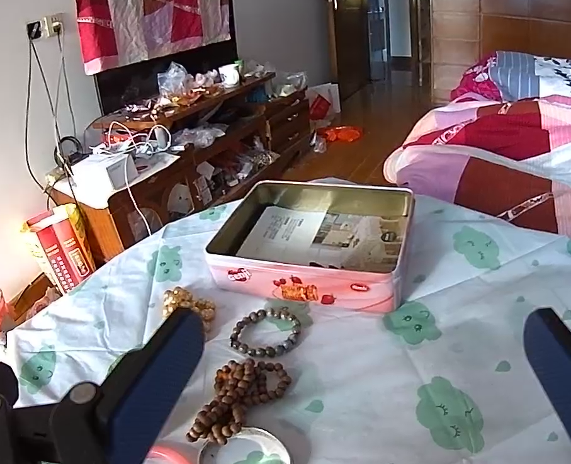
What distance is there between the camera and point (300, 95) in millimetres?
2108

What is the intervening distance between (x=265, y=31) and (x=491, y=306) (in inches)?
98.07

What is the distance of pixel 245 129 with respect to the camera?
1.777m

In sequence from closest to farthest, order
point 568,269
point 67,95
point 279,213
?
point 568,269 → point 279,213 → point 67,95

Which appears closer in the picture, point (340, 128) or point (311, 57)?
point (340, 128)

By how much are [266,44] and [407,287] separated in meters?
2.409

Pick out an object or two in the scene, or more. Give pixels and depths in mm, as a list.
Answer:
- desk (498, 337): 283 mm
- open pink tin (309, 250): 439 mm
- wooden beads (237, 394): 274 mm

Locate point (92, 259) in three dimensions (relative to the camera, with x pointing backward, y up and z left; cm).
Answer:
(-149.4, -12.8, 82.4)

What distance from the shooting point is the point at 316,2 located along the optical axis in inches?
109.84

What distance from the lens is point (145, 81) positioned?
61.32 inches

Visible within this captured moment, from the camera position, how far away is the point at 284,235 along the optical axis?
47.1 cm

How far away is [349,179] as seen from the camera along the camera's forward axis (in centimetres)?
196.6

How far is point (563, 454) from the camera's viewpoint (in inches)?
7.01

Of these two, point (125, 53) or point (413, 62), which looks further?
point (413, 62)

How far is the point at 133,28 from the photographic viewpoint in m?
1.381

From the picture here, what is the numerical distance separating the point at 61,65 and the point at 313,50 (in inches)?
83.69

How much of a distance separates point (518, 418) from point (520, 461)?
3.5cm

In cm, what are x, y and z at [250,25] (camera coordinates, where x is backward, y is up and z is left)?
(-220.9, 129.4, 26.8)
